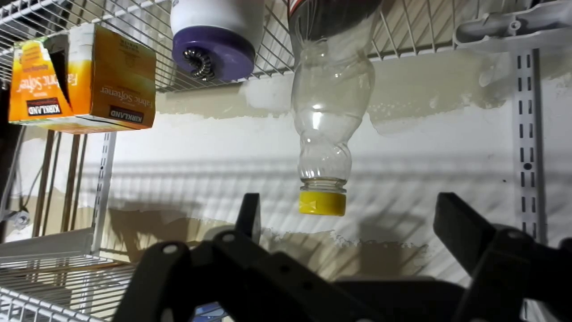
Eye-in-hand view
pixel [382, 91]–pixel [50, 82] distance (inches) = 19
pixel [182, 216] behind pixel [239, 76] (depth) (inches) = 11
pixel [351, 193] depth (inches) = 21
